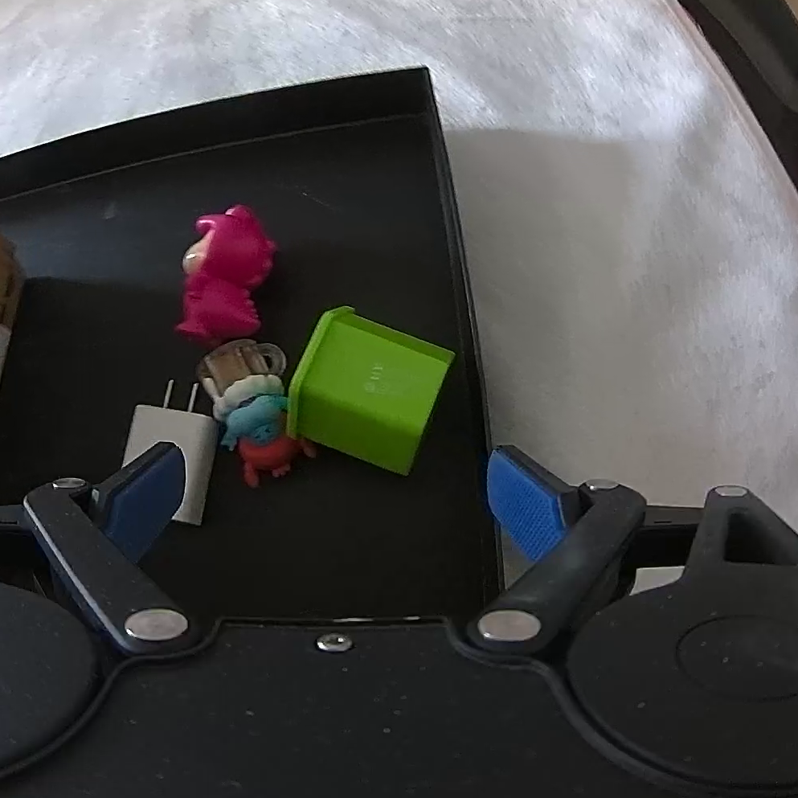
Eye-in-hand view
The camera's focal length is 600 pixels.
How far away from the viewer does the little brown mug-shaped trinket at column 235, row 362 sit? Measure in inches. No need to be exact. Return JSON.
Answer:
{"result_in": 10}
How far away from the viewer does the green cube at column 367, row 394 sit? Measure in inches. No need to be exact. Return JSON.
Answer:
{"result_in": 8}
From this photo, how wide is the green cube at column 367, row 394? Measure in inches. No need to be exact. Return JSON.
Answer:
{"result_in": 2}
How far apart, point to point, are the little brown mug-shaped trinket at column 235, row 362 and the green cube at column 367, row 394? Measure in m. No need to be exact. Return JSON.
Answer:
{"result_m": 0.07}
